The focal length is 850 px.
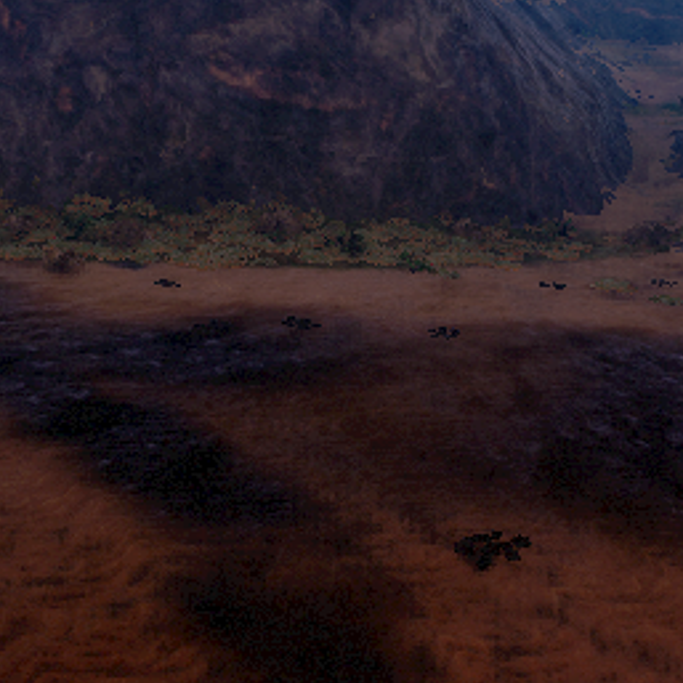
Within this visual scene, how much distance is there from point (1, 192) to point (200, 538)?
1785cm

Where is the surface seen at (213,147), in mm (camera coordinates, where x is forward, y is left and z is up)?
(25367, 3768, 5459)

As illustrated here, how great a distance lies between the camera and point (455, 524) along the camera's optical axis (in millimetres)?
8545

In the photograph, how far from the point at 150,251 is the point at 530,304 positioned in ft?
28.2

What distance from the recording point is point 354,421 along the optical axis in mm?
11128

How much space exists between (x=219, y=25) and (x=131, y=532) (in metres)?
22.0

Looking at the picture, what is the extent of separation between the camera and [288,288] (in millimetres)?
17885

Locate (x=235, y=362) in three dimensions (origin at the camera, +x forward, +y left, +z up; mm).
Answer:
(13051, 1661, -393)

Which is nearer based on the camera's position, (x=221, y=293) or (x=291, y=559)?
(x=291, y=559)

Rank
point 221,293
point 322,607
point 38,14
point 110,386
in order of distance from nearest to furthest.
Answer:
point 322,607, point 110,386, point 221,293, point 38,14

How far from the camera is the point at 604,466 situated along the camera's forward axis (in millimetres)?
10338

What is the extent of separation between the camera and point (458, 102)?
92.6 ft

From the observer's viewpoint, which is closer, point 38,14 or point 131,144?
point 131,144

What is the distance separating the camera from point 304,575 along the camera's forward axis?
7436 mm

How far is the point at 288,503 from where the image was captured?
874 cm

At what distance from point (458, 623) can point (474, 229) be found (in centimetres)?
1923

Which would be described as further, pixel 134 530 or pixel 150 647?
pixel 134 530

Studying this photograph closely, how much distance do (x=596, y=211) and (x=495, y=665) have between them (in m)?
24.5

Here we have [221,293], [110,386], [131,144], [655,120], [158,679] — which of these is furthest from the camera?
[655,120]

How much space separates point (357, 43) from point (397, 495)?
2137cm

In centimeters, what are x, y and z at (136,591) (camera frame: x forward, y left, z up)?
(694, 174, -214)

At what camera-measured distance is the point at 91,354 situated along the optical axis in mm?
12897

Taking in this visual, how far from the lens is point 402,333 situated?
50.2ft
